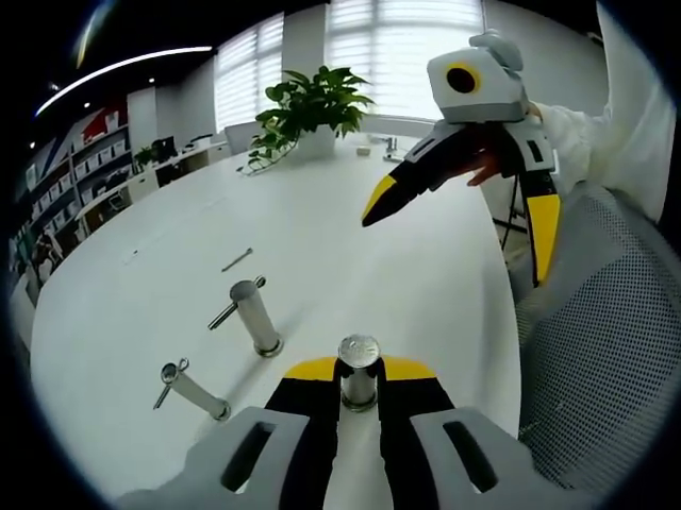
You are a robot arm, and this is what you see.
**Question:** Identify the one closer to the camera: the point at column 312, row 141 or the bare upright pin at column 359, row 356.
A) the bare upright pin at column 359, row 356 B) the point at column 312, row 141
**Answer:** A

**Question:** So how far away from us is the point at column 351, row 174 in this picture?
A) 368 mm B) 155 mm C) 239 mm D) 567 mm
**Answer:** D

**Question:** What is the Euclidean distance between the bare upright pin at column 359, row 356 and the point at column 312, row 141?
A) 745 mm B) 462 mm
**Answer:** A

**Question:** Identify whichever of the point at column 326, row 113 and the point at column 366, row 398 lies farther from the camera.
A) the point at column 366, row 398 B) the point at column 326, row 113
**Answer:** B

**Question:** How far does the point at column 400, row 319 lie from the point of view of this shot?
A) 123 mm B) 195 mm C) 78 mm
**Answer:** B

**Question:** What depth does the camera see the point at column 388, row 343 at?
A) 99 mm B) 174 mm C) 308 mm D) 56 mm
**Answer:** B

